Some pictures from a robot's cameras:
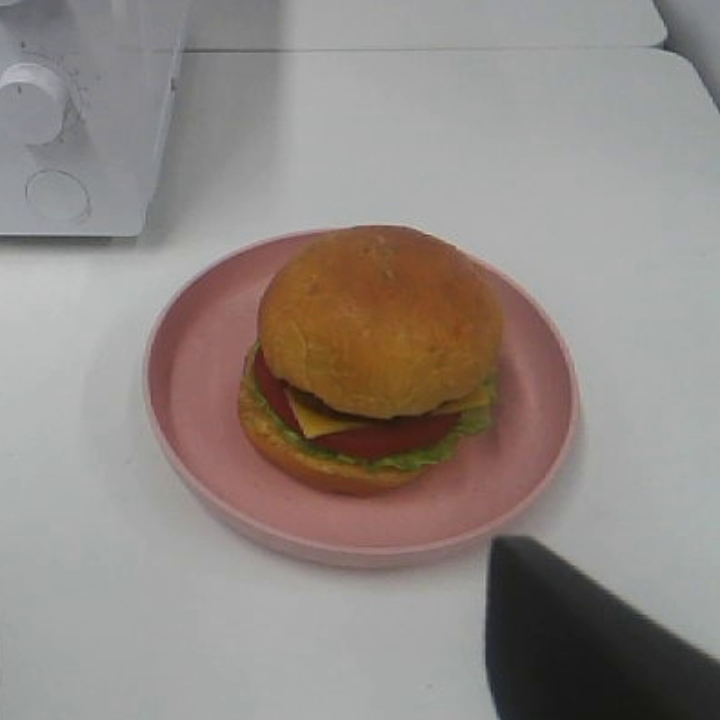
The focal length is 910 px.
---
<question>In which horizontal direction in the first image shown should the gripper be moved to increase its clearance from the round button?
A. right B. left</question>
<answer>A. right</answer>
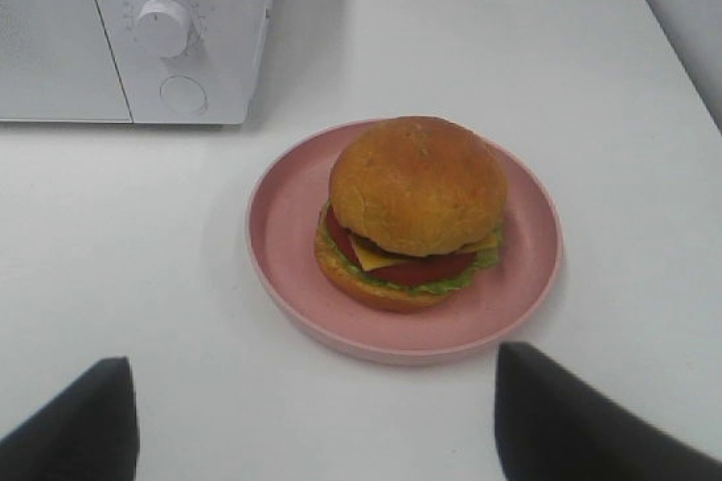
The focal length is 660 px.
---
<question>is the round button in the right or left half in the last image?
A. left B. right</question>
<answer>A. left</answer>
